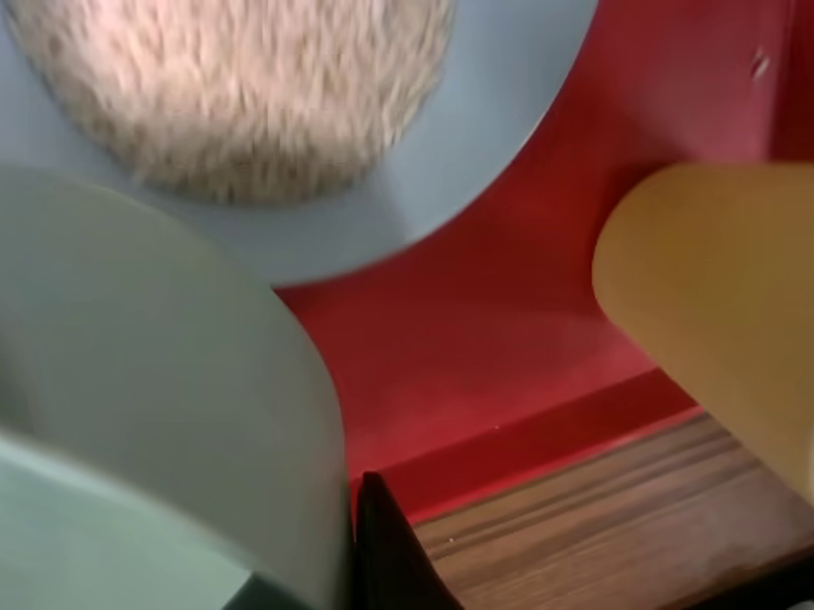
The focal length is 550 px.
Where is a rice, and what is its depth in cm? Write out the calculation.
Location: (246, 99)
Edge pixels: (60, 102), (421, 102)
Size in pixels = 421 - 60 = 361 px
Real size ≈ 8.6 cm
Distance from the camera = focal length · real size / size in pixels = 550 · 8.6 / 361 = 13.1 cm
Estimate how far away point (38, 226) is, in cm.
7.0
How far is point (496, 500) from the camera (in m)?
0.214
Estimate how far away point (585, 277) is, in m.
0.176
